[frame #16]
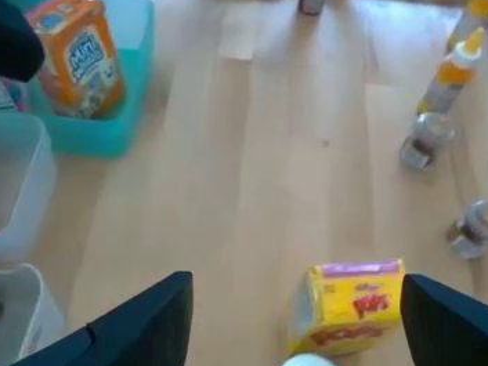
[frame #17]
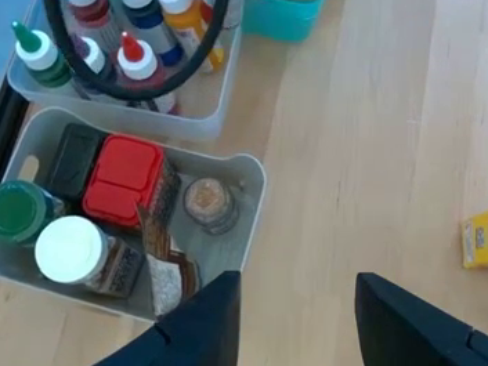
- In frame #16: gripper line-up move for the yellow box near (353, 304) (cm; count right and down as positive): 5, 10
